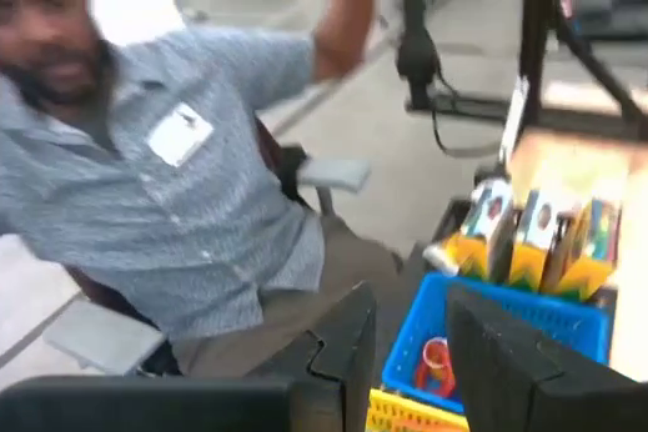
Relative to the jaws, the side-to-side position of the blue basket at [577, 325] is 15 centimeters to the right.
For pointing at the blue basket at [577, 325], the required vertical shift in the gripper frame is down.
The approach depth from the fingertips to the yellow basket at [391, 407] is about 14 centimeters.
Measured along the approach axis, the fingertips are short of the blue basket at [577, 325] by 19 centimeters.
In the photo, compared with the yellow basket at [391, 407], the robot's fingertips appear higher.
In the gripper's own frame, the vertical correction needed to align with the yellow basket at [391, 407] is 18 centimeters down.
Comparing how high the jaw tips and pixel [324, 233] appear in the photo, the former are lower.
